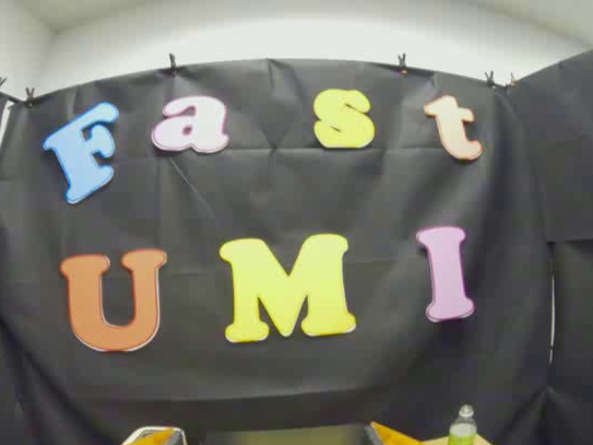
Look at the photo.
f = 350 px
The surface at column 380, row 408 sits 833 millimetres from the camera.
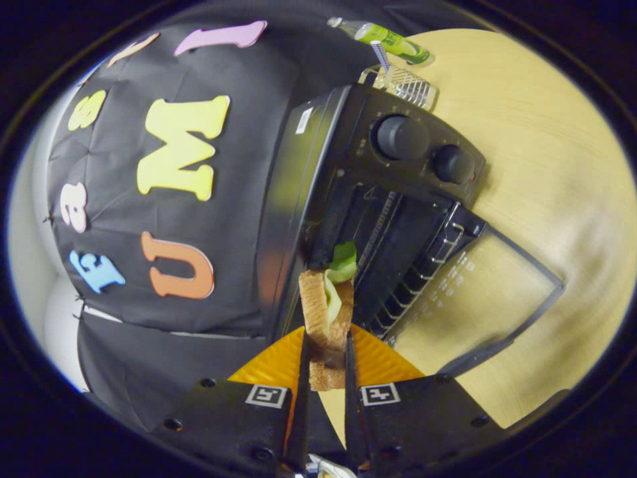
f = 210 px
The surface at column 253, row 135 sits 504 millimetres from the camera.
